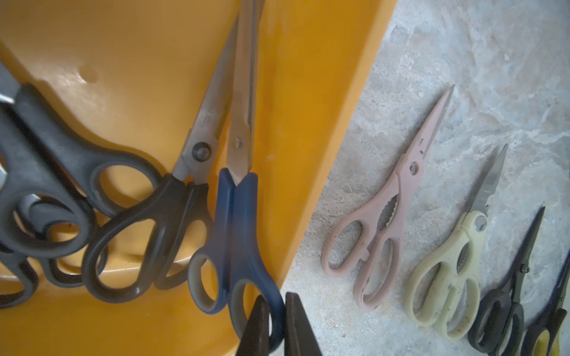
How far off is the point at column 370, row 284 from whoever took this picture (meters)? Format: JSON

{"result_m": 0.184}

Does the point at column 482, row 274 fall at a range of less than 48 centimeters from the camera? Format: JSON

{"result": true}

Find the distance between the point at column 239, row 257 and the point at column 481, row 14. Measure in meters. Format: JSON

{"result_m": 0.314}

